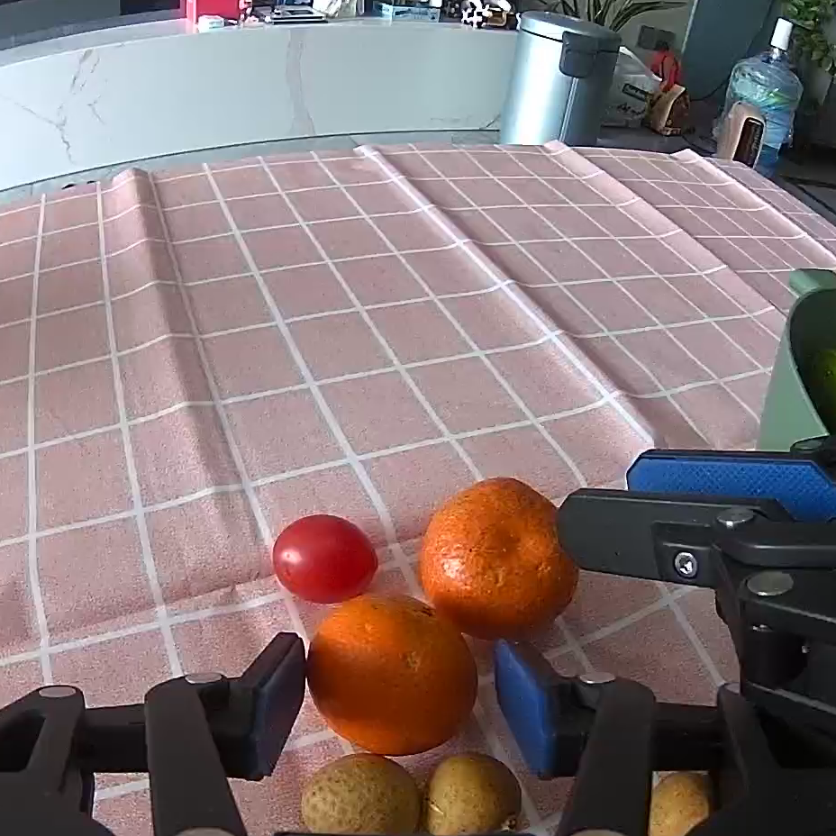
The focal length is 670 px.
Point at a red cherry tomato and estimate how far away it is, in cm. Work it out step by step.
Position in the image: (322, 558)
Edges: (276, 574), (370, 543)
Apparent size = sqrt((370 - 276)**2 + (574 - 543)**2) = 99 px
Actual size ~ 2.8 cm
Distance from the camera = focal length * actual size / apparent size = 670 * 2.8 / 99 = 18.9 cm
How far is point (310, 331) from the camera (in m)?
0.289
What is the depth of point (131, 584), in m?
0.193
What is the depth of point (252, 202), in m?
0.370
